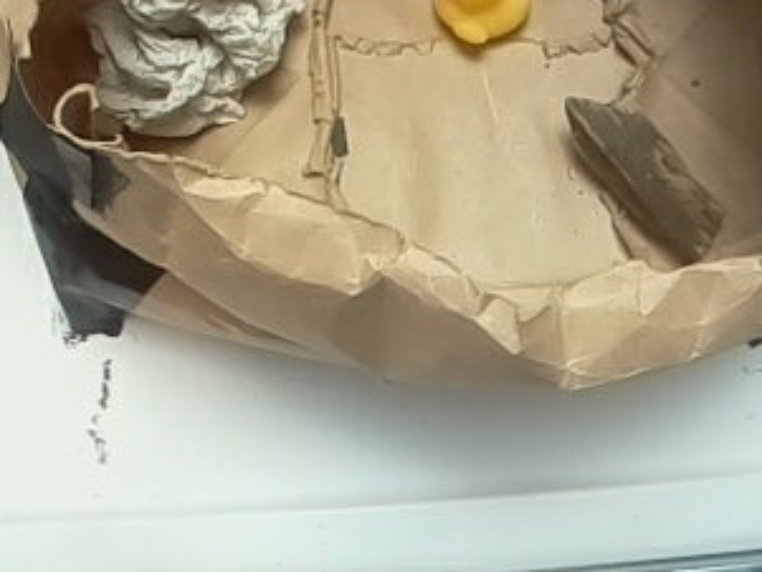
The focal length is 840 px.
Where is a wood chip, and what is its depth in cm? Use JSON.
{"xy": [646, 180], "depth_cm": 27.3}
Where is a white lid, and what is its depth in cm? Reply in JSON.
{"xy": [436, 441], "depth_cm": 29.9}
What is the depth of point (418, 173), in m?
0.291
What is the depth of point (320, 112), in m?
0.294
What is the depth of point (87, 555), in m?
0.298
